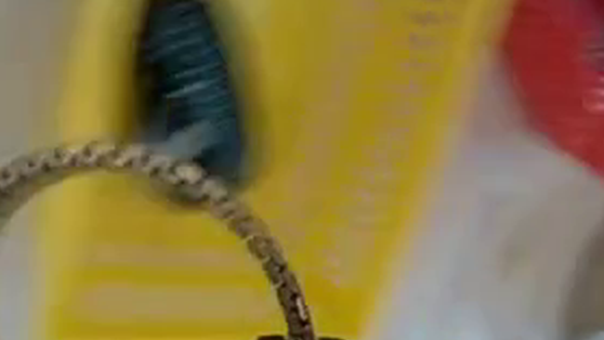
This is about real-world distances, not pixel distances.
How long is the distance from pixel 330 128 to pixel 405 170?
34mm

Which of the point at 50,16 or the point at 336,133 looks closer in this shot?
the point at 50,16

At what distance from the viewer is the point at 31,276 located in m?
0.209

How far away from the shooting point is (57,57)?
0.195 metres

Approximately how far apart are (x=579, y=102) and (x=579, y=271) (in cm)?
16.5

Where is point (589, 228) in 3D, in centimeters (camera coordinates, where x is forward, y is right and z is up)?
(39.3, 15.4, -3.3)

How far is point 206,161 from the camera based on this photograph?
0.711 feet

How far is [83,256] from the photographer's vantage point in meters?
0.204

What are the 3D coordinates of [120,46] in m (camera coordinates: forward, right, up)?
(0.195, -0.051, 0.034)

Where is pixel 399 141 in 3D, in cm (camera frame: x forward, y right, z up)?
(22.5, 3.0, 0.8)

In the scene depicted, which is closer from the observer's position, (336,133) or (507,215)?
(336,133)

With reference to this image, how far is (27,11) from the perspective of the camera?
186 mm

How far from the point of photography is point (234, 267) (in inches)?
9.26

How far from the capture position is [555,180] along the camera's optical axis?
359mm

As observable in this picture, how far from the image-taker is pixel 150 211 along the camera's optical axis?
8.53 inches

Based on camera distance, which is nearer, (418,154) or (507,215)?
(418,154)

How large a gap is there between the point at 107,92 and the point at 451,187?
16.8cm

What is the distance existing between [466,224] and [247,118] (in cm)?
13.7

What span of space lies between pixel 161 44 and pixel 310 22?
0.060 meters

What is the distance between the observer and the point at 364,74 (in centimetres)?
23.8

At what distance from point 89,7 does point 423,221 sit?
0.178m

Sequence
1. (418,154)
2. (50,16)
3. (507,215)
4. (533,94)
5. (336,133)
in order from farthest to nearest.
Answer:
(507,215), (533,94), (336,133), (418,154), (50,16)

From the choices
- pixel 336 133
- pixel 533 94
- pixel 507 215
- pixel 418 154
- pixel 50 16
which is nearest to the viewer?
pixel 50 16
